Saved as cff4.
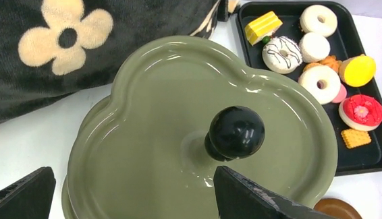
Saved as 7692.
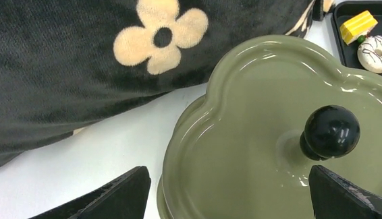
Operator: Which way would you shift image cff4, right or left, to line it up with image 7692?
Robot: right
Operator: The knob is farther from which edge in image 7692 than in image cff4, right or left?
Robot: left
